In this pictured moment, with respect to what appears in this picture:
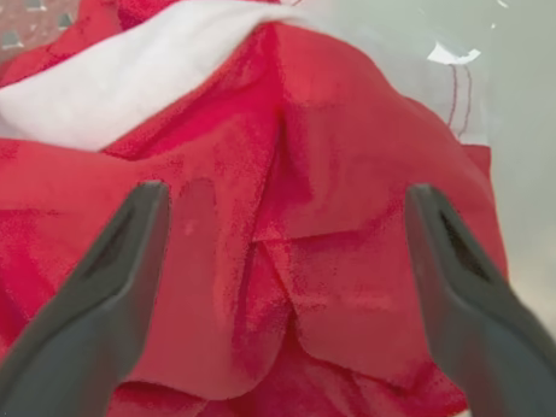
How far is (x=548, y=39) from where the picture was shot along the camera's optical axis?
8.64 inches

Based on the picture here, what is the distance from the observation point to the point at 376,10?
21.9 cm

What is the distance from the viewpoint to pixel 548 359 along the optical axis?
7.5cm

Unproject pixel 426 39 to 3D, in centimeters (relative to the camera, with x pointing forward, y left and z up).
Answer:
(22.0, -5.6, 6.4)

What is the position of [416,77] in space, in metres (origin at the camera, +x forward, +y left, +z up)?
(0.216, -0.052, 0.049)

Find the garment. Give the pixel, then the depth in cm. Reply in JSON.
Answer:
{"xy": [271, 299], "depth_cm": 15.5}

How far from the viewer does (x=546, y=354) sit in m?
0.076

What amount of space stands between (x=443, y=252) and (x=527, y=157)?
150 millimetres

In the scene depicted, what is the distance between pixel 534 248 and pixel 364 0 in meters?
0.115

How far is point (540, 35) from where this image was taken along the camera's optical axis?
8.64 inches

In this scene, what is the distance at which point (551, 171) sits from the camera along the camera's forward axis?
0.224m

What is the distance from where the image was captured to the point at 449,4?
0.717 ft

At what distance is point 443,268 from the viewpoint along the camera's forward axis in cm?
9.0
